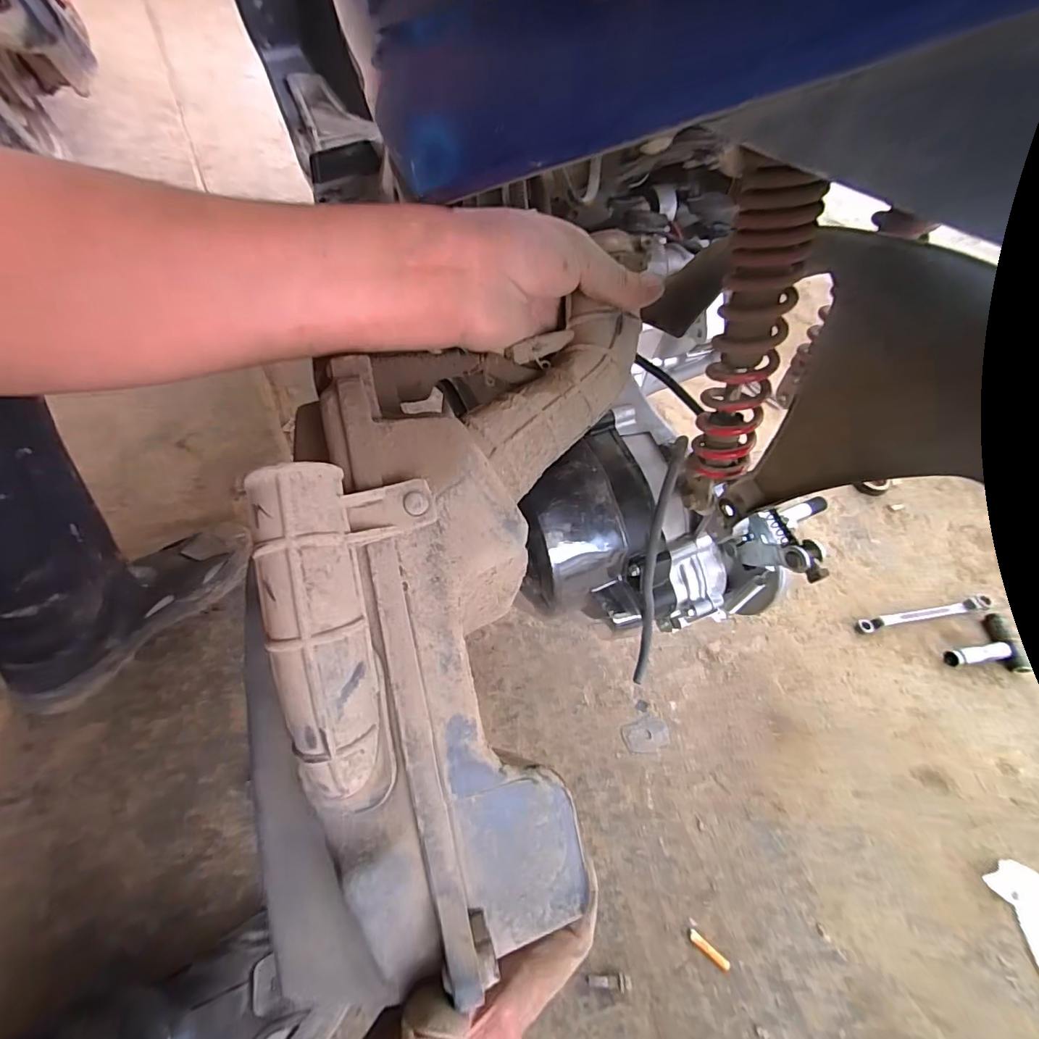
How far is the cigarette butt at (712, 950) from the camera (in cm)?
46.1
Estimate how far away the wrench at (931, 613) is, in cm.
66.9
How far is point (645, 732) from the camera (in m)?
0.569
